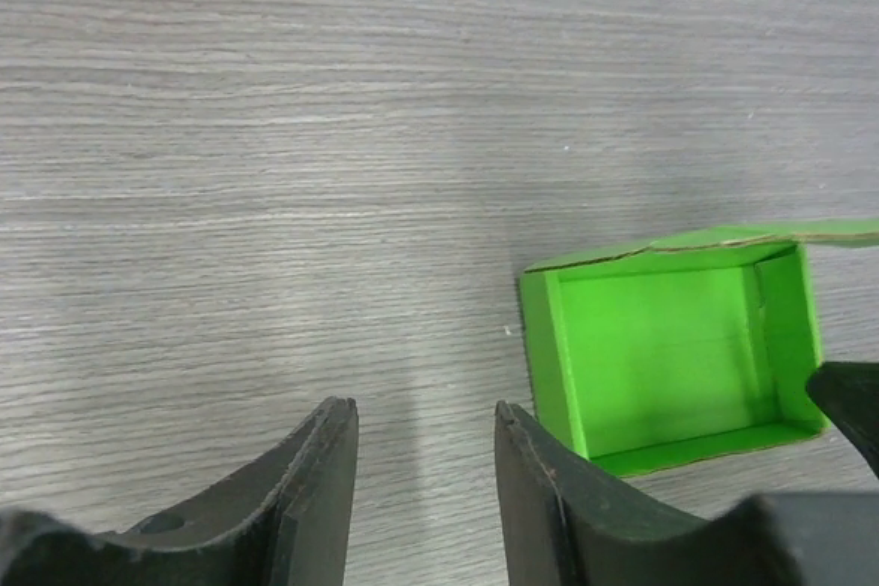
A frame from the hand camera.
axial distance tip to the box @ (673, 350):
8 cm
